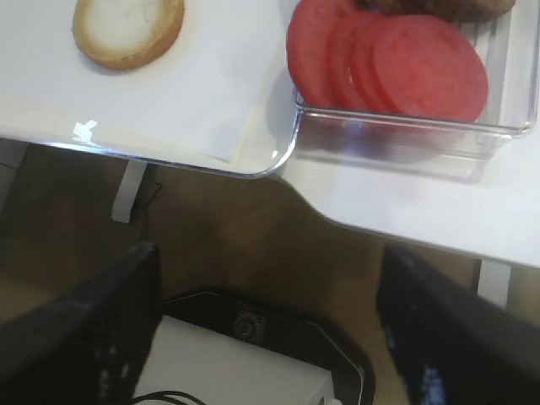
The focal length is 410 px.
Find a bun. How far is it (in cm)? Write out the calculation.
Pixel: (122, 34)
Edge pixels: (73, 35), (177, 35)
Size in pixels = 177 - 73 = 104 px
True size ≈ 8.8 cm
Depth = focal length × true size / size in pixels = 410 × 8.8 / 104 = 34.7 cm
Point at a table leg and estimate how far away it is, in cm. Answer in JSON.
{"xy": [136, 169], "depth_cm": 133.2}
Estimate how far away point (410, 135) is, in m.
0.26
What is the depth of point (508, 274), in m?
1.01
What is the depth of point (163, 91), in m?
0.33
